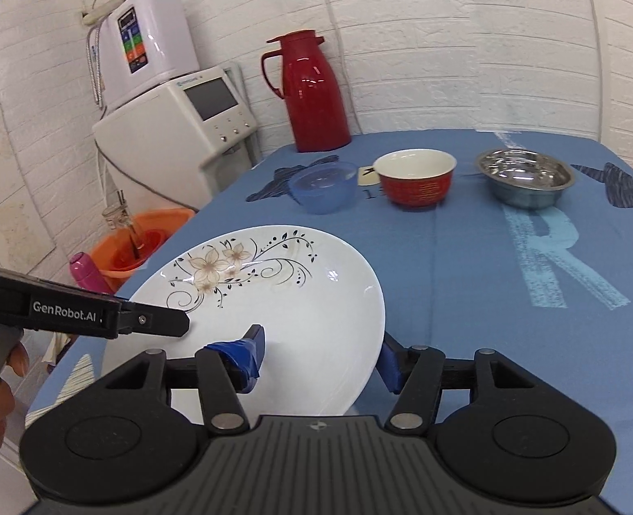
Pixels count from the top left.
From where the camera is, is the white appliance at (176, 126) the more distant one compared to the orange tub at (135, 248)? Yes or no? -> No
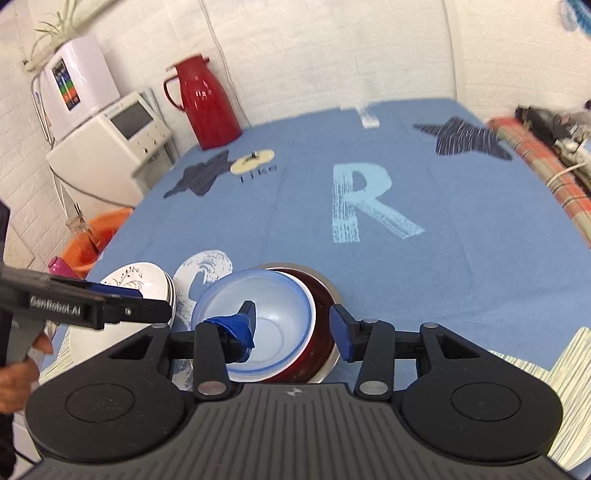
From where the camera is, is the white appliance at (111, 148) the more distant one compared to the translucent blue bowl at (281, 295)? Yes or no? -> Yes
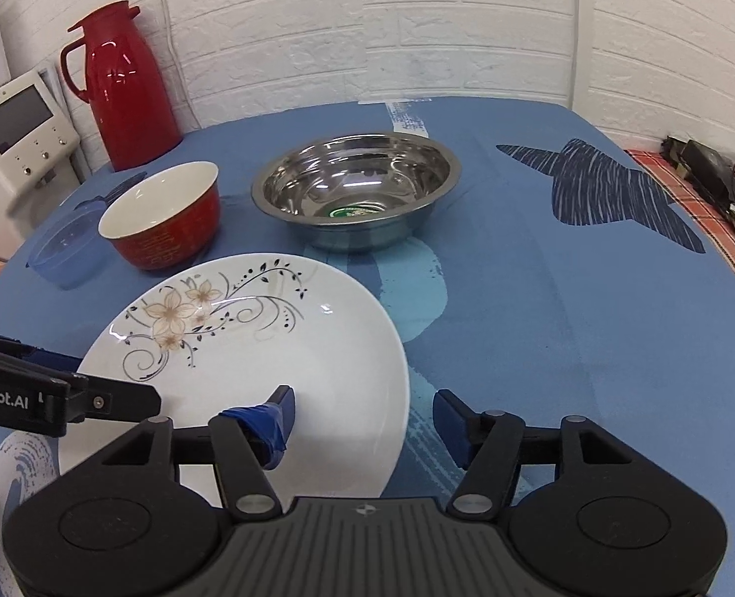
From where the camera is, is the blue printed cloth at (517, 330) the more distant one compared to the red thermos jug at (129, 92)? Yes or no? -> No
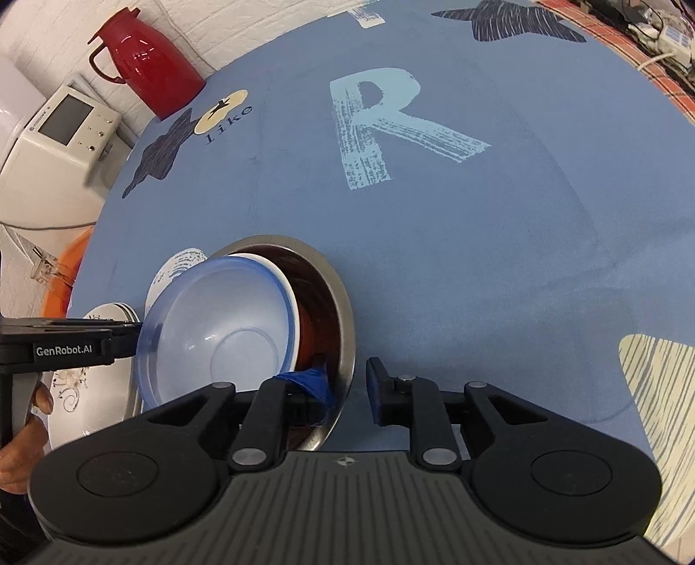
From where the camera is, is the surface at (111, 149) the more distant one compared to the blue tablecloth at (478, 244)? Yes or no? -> Yes
